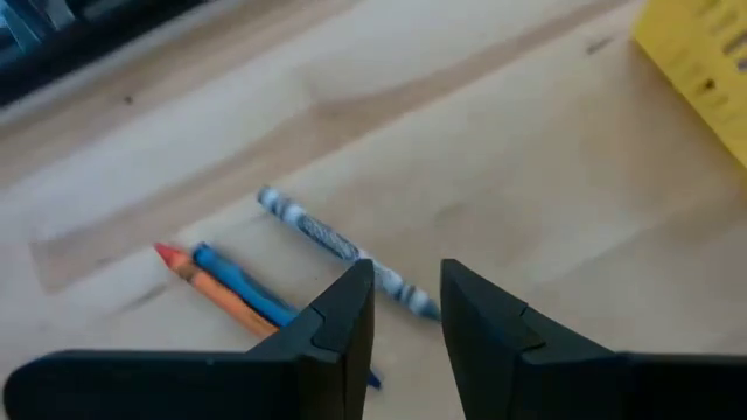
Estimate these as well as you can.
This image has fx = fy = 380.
Can you tell me whether the yellow bin near (691, 30) or the orange-red crayon near (177, 260) is farther from the gripper's fingertips?
the yellow bin
Given the blue crayon near (278, 313), is the yellow bin near (691, 30) left or right of it in the image?
right
Assess: does a 2 cm forward motion of the gripper leave the fingertips short of the grey crayon near (276, 202)?
yes
Which direction, right or left, gets the grey crayon near (276, 202) over to the yellow bin near (691, 30)?
right
With respect to the picture, does the blue crayon near (278, 313) head down or up to reach the yellow bin near (691, 30)?
up
